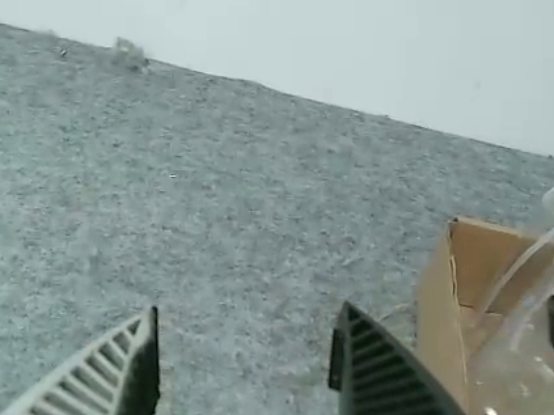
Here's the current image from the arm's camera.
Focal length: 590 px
**The spot at pixel (411, 257) or the spot at pixel (129, 26), farther from camera?**
the spot at pixel (129, 26)

**The spot at pixel (131, 234) or the spot at pixel (271, 3), farther from camera?**
the spot at pixel (271, 3)

**The spot at pixel (206, 198) or the spot at pixel (406, 22), farther from camera?**
the spot at pixel (406, 22)

**Estimate the camera's range to the spot at pixel (354, 148). (Unit: cm)**
~36.7 centimetres

**Calculate the distance from the spot at pixel (354, 148) to the spot at pixel (271, 3). (Unit: cm)**
~14.7 centimetres

